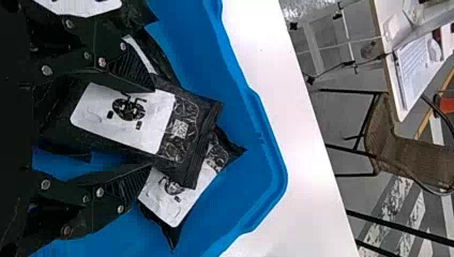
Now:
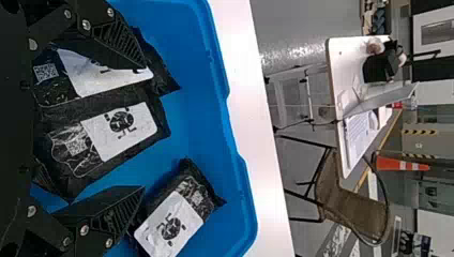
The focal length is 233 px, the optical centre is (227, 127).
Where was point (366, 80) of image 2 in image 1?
[421, 1]
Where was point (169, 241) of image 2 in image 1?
[176, 196]
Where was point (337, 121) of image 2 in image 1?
[386, 55]
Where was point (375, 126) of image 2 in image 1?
[437, 57]
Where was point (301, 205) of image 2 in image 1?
[350, 159]
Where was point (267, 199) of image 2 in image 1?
[302, 148]
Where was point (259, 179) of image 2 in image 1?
[289, 125]
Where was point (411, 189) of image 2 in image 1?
out of view
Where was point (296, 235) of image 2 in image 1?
[346, 192]
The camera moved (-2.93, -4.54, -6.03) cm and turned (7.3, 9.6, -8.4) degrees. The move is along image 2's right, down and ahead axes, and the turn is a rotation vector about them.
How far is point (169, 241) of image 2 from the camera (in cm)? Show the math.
Same point in image 1: (176, 196)
Lens distortion: small
With the camera's turn undone = (176, 196) rotated by (-7.3, -9.6, 8.4) degrees = (116, 223)
Disparity in x = 116 - 169 = -53 px
Pixels from centre = 116 - 227 = -111 px
Depth = (focal length × move right - pixels from centre × move ahead) / disparity = (233 × (-2.93) - (-111) × (-6.03)) / (-53) = (-682.69 - 669.33) / (-53) = -1352.02 / (-53) = 25.5 cm
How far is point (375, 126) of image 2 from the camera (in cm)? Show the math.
Same point in image 1: (437, 57)
Lens distortion: small
With the camera's turn undone = (437, 57) rotated by (-7.3, -9.6, 8.4) degrees = (376, 119)
Disparity in y = 119 - 126 = -7 px, too small to triangulate
Estimated depth ≈ 137.0 cm
